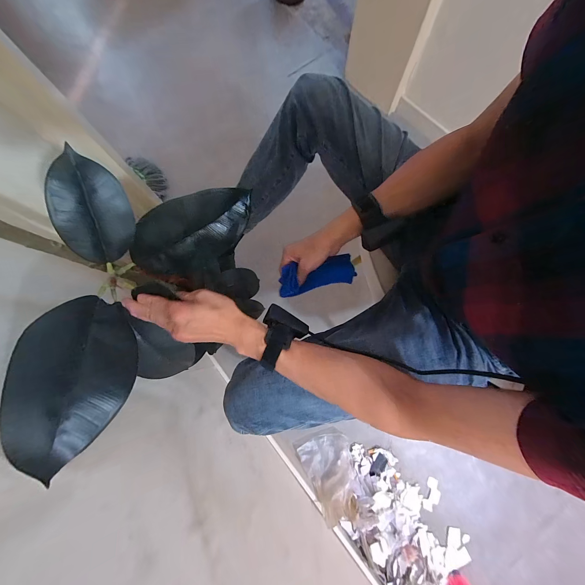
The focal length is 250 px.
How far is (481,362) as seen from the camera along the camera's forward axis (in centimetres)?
37.4

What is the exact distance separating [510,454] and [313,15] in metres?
1.979

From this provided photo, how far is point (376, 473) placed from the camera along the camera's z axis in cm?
80.4

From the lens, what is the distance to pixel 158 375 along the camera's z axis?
0.463 metres

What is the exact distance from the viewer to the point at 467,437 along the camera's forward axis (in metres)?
0.226

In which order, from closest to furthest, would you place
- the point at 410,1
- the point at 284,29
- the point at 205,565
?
1. the point at 205,565
2. the point at 410,1
3. the point at 284,29

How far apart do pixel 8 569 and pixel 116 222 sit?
324 mm

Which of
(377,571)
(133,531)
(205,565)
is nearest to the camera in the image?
(133,531)

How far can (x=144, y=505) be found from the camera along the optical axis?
0.303m

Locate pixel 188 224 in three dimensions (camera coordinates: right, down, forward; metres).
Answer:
(-0.147, -0.097, 0.347)

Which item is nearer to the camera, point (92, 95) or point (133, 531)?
point (133, 531)

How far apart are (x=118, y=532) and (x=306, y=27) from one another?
196.5 cm

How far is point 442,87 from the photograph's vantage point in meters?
1.113

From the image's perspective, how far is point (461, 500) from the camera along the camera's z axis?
2.700 ft

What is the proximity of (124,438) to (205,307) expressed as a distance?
223 mm

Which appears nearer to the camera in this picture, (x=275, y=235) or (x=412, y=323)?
(x=412, y=323)

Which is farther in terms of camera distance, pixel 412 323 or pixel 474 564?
pixel 474 564

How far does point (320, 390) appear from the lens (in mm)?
318

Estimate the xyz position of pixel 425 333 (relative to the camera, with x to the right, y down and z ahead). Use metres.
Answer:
(0.208, 0.064, 0.384)

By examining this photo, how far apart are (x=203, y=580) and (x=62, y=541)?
0.606ft

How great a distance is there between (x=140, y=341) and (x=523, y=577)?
1.380 m

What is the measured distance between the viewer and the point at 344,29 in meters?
1.289

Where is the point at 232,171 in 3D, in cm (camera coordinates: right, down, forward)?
(-23.6, -47.7, 97.0)
